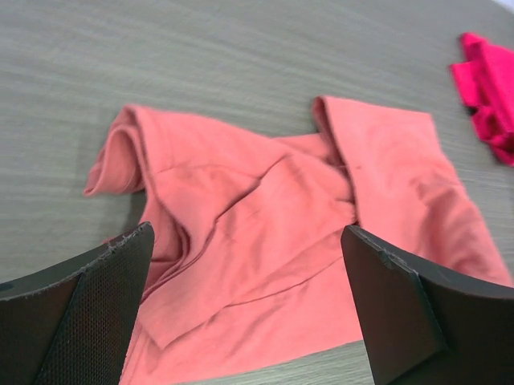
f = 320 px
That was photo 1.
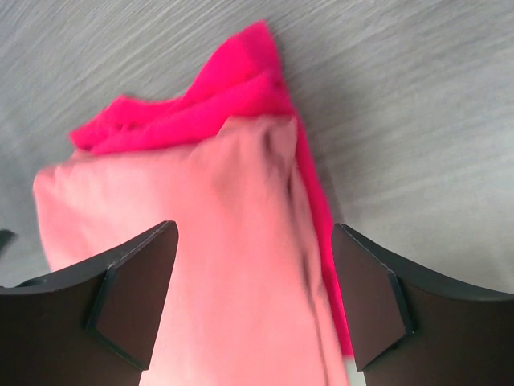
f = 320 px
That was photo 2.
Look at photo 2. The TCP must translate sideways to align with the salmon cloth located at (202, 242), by 3 cm to the left.
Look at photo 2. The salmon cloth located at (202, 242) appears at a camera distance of 21 cm.
